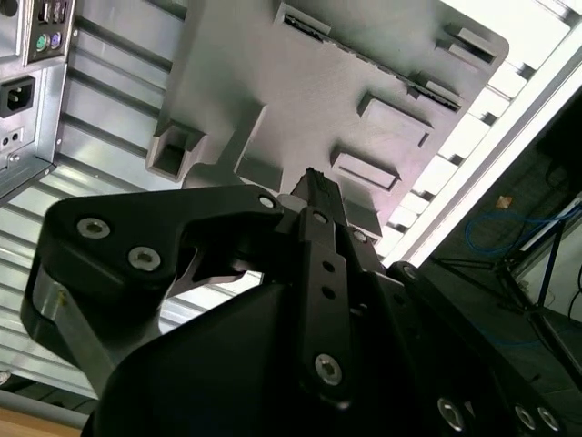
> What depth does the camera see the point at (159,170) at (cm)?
27.4
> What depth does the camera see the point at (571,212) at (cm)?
97.8
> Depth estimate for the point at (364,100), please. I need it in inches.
10.7
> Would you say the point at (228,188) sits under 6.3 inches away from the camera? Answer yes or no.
Yes
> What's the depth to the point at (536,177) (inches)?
47.3
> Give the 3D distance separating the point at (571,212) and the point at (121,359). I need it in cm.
121.6
